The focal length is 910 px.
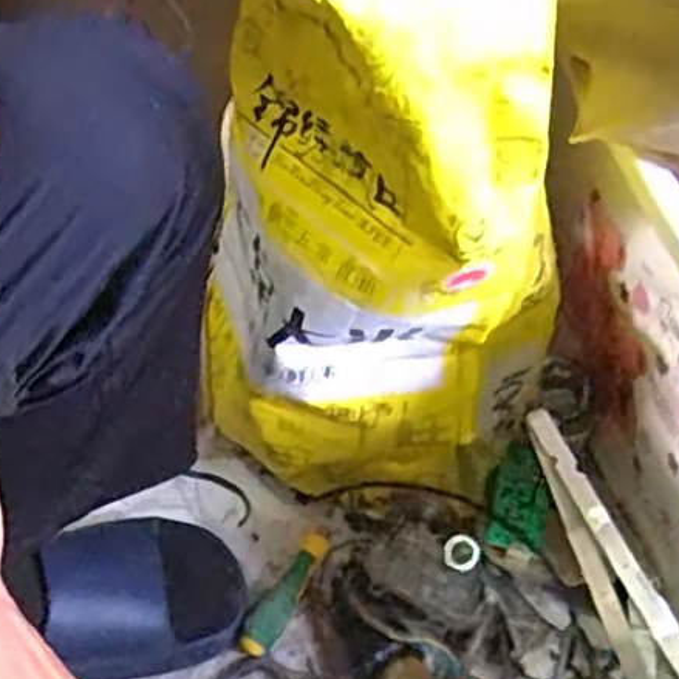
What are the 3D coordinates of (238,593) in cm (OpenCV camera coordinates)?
(-7.6, 19.1, 68.6)

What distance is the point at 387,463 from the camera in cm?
70.0

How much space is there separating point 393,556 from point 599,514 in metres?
0.154

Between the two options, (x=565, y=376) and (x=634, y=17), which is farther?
(x=565, y=376)

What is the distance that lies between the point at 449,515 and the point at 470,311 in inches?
9.16

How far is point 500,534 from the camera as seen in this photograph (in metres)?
0.647

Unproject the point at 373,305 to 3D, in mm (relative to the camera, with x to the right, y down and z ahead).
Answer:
(18, -18, 476)

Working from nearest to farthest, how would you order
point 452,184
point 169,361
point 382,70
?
point 382,70 → point 452,184 → point 169,361

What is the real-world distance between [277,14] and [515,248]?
159 mm

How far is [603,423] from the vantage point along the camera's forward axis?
71.1 centimetres

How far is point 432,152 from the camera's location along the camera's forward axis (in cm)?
37.7

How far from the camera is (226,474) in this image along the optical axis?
0.753 m

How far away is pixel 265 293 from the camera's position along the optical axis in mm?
553

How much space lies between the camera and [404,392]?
58.7 cm

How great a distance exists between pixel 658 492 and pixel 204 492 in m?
0.351

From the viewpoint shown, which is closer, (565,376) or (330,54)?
(330,54)

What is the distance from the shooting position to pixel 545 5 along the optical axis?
35.2 cm

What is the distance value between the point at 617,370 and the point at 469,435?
115mm

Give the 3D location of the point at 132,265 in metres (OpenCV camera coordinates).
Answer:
(-0.086, -0.031, 0.373)

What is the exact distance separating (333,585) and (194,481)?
5.79 inches

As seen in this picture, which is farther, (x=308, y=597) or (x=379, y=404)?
(x=308, y=597)

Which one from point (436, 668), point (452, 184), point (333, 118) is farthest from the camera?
point (436, 668)

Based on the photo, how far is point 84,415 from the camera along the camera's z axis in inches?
22.73
